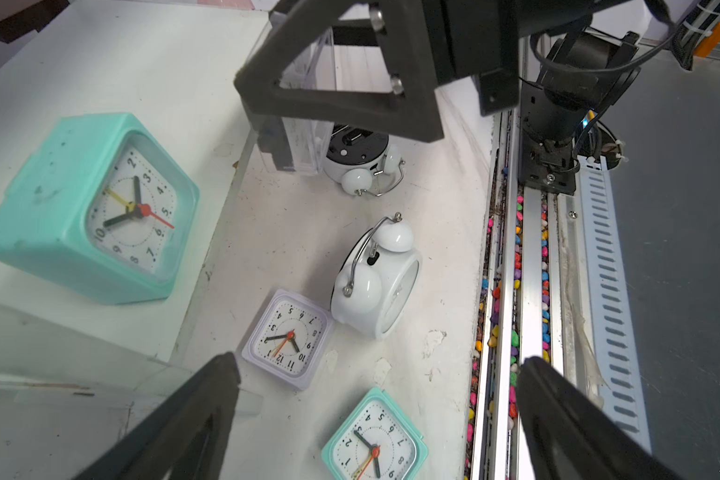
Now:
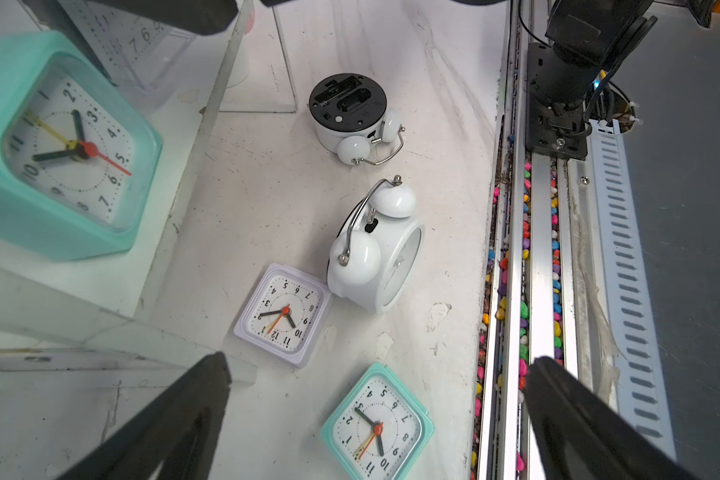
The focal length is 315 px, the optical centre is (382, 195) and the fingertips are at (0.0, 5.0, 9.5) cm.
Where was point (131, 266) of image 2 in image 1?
[168, 312]
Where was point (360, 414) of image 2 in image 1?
[359, 437]
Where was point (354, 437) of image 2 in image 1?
[352, 459]
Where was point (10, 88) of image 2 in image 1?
[95, 167]
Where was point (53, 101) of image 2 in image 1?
[120, 170]
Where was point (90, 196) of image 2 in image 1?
[140, 249]
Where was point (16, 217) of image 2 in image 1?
[89, 275]
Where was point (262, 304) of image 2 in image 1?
[268, 328]
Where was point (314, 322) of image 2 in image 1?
[317, 347]
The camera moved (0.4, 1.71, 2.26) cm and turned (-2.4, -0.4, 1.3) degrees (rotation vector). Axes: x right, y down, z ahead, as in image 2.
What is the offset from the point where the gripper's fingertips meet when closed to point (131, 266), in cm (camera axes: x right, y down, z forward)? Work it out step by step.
In image 1: (168, 312)
Lens distortion: small
With the camera's turn undone = (168, 312) rotated by (2.4, 0.4, -1.3) degrees = (177, 301)
Shift in x = 177 - 131 = 46 px
Pixels from centre = 177 - 382 = -205 px
Depth = (focal length · move right - pixels from centre · move ahead) / shift = (315 · 0.4 - (-205) · 2.26) / 46 = (126 - (-463.3)) / 46 = 589.3 / 46 = 12.8 cm
Right of the camera ≈ -10.2 cm
Down from the camera ≈ 2.7 cm
Offset = (right, down, depth) - fingertips = (-10.2, 2.7, 12.8) - (0.0, 5.0, 9.5) = (-10.2, -2.3, 3.3) cm
Between the fingers? no
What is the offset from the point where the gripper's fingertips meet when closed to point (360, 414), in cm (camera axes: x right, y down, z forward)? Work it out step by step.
In image 1: (359, 437)
Lens distortion: small
With the camera's turn undone = (359, 437) rotated by (2.4, 0.4, -1.3) degrees = (367, 417)
Shift in x = 367 - 360 = 7 px, too small to triangulate
Depth by eye ≈ 22.7 cm
Right of the camera ≈ -1.6 cm
Down from the camera ≈ 14.8 cm
Offset = (right, down, depth) - fingertips = (-1.6, 14.8, 22.7) - (0.0, 5.0, 9.5) = (-1.6, 9.8, 13.2) cm
Between the fingers? no
